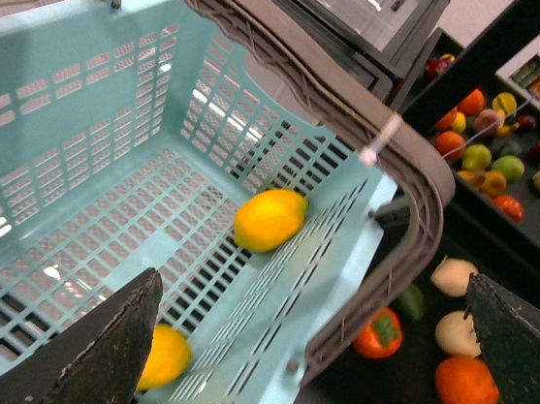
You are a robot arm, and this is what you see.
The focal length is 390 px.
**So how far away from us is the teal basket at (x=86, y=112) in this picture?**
34.0 centimeters

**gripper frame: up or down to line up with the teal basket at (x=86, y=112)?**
down

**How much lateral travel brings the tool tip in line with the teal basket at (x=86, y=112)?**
17.9 centimeters to the left

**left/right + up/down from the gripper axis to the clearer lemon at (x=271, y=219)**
1.7 centimeters to the left, then 16.2 centimeters down

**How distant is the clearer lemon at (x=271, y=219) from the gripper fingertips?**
33.1 centimeters

